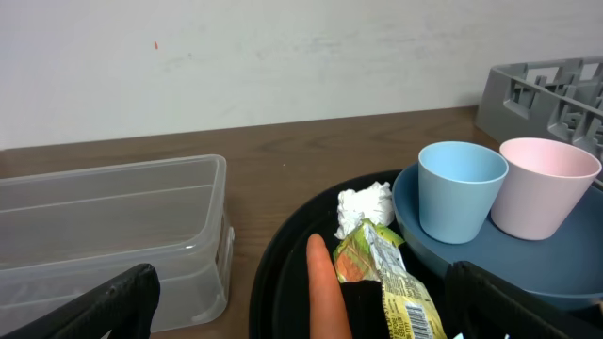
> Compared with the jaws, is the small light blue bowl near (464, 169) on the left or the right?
Right.
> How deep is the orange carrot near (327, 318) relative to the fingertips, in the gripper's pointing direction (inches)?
3 in.
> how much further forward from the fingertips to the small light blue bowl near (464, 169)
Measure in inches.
8 in.
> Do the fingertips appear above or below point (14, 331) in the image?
Above.
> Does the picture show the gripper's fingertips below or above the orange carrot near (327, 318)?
Above.
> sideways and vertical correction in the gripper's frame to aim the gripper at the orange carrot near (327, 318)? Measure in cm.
2 cm right / 13 cm down.
